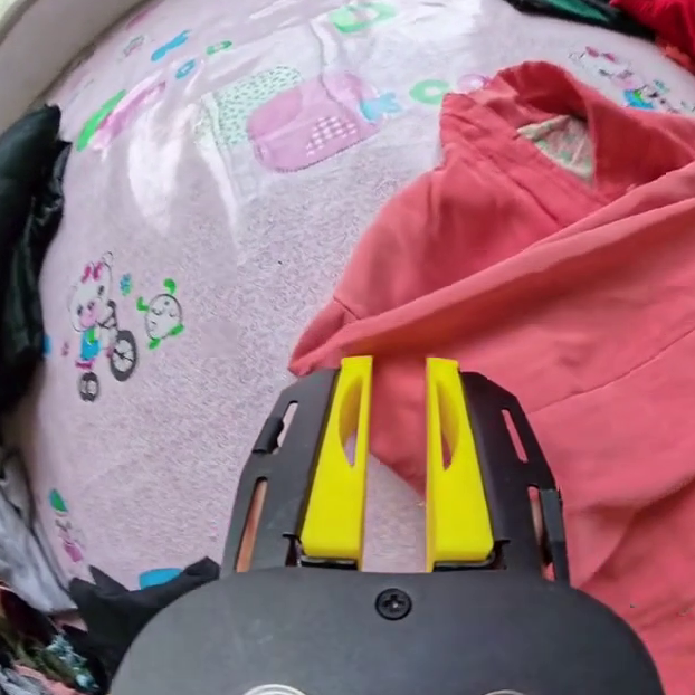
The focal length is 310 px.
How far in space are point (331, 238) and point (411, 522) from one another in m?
0.24

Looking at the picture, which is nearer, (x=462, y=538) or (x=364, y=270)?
(x=462, y=538)

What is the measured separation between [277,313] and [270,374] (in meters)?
0.05

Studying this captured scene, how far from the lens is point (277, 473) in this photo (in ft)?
0.26

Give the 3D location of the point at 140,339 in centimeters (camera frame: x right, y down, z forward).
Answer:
(-22.7, -1.2, 30.4)

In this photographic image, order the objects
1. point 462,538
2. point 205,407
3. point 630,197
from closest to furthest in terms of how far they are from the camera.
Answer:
point 462,538 → point 630,197 → point 205,407

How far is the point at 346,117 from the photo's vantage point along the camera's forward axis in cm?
27.7

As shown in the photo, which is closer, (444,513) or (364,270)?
(444,513)

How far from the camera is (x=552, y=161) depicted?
0.682 ft

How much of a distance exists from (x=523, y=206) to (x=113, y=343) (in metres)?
0.43

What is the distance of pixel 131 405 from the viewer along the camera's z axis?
0.30 metres

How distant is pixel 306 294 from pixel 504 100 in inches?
10.44

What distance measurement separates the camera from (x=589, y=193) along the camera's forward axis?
7.75 inches

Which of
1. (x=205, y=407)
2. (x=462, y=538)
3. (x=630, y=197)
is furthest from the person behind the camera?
(x=205, y=407)

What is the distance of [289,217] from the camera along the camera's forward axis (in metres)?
0.27

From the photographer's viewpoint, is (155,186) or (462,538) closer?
(462,538)

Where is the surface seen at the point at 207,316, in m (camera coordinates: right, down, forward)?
(-0.133, -0.030, 0.282)

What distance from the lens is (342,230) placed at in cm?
25.9

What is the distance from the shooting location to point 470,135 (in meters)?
0.22

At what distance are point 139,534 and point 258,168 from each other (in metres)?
0.43

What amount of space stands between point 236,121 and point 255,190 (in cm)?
12.5

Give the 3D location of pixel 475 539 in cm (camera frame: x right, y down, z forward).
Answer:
(2.8, 4.3, 5.8)

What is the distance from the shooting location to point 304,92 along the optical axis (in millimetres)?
296
